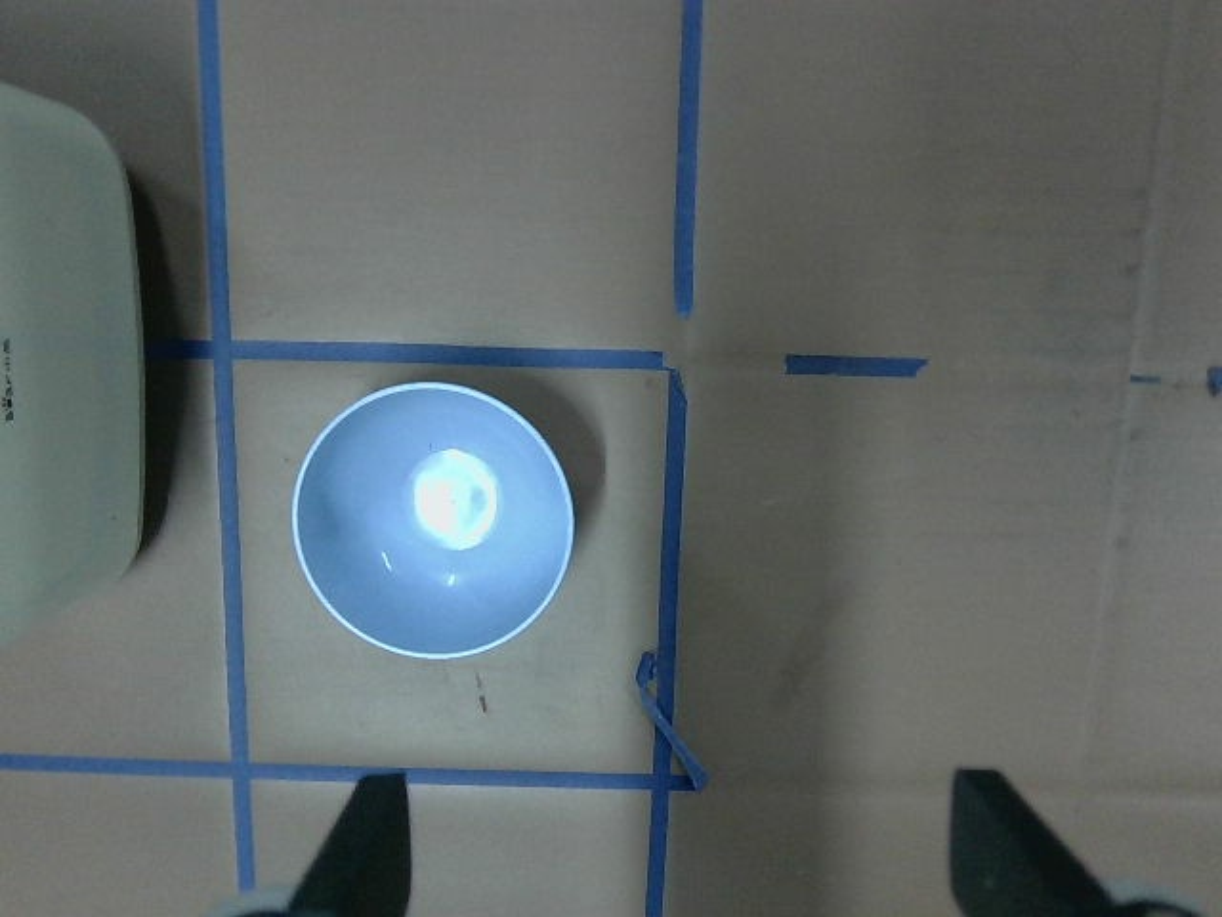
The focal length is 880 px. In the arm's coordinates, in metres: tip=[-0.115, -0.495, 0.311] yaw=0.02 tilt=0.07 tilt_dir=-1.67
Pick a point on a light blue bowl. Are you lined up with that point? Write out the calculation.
Light blue bowl: pixel (430, 497)
Going straight down, the gripper lands at: (644, 465)
Offset right in the image ≈ -0.115 m
Offset up in the image ≈ -0.017 m
Image right, in the arm's axes = (cos(yaw), sin(yaw)) = (cos(0.02), sin(0.02)) = (1.000, 0.020)
Image up, in the arm's axes = (-sin(yaw), cos(yaw)) = (-0.020, 1.000)
Move = offset right * image right + offset up * image up = -0.115 * (1.000, 0.020) + (-0.017) * (-0.020, 1.000) = (-0.115, -0.019) m
Target = tip + move = (-0.115, -0.495) + (-0.115, -0.019) = (-0.230, -0.514) m
Distance to move = sqrt((-0.115)^2 + (-0.019)^2) = 0.117 m
Lined up (within 0.02 m)? 0.117 >= 0.02, so no
